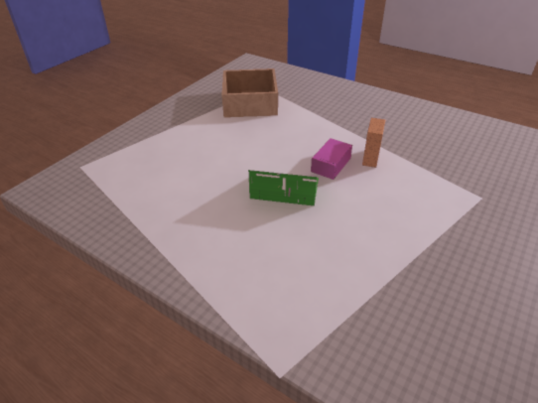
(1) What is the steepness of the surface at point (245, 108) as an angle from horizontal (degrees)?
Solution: 90°.
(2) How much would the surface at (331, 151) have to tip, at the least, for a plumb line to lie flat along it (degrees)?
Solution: 90°.
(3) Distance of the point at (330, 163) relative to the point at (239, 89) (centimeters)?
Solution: 28.9 cm.
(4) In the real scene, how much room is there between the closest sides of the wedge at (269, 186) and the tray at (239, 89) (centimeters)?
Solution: 15.2 cm.
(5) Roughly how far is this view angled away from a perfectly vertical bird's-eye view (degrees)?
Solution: 49°.
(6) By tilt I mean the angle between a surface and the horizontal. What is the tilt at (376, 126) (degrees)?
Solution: 0°.
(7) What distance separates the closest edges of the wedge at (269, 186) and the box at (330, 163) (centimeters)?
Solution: 0.6 cm.
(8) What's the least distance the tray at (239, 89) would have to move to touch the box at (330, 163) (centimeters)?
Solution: 12.9 cm.
